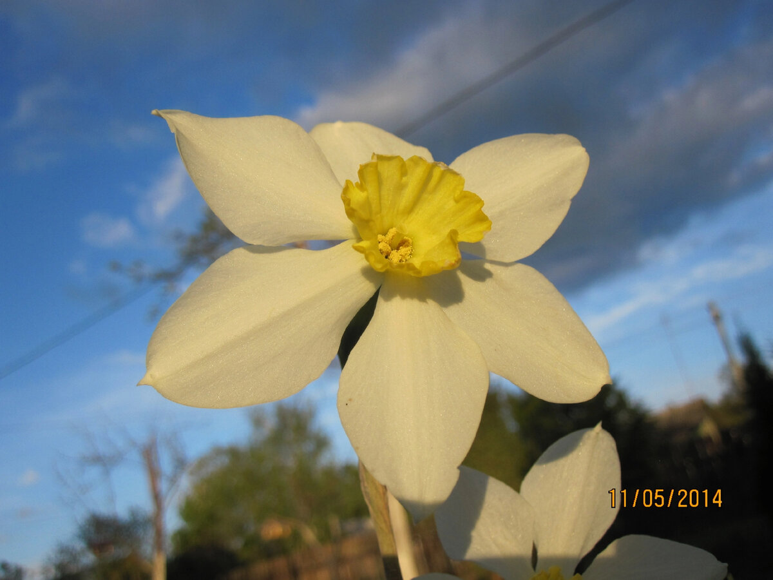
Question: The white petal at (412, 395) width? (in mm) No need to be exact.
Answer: Roughly 26 mm.

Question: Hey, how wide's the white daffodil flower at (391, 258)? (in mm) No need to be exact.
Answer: Roughly 73 mm.

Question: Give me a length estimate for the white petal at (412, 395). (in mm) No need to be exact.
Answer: Roughly 42 mm.

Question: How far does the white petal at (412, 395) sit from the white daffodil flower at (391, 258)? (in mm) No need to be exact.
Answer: Roughly 30 mm.

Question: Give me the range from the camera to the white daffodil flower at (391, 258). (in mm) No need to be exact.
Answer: Roughly 127 mm.

